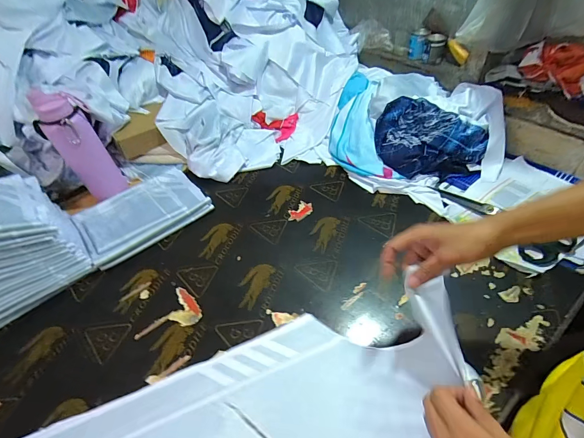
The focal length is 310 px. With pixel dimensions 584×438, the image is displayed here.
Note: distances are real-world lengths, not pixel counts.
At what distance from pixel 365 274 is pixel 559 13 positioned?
66.2cm

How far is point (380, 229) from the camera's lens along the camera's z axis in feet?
2.328

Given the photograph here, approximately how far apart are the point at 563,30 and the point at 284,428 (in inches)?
36.62

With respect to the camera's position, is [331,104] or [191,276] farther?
[331,104]

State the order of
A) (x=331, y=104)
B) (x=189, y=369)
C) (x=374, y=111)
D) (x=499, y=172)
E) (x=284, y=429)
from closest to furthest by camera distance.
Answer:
(x=284, y=429)
(x=189, y=369)
(x=499, y=172)
(x=374, y=111)
(x=331, y=104)

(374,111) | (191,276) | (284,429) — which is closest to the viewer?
(284,429)

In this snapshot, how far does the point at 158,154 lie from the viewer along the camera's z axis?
0.884 meters

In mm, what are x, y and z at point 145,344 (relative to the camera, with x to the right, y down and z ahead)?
(-273, 232, 574)

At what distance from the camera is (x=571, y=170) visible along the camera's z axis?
71.5 cm

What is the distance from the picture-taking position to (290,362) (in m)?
0.528

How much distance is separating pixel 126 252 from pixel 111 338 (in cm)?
19.5

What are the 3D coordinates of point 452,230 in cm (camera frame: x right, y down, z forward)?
(21.4, 1.5, 41.7)

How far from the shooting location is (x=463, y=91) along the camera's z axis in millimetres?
764

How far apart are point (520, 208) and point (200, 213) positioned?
0.650 meters

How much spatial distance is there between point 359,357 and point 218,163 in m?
0.615

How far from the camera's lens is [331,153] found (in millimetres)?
897

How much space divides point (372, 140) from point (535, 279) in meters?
0.478

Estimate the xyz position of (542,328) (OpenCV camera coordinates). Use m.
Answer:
(0.421, 0.184, 0.529)

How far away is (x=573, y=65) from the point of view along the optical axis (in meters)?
0.668

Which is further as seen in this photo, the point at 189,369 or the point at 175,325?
the point at 175,325

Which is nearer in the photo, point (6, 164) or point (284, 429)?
point (284, 429)

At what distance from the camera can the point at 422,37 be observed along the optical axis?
0.846 meters

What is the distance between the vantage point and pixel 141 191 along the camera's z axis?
2.707 ft
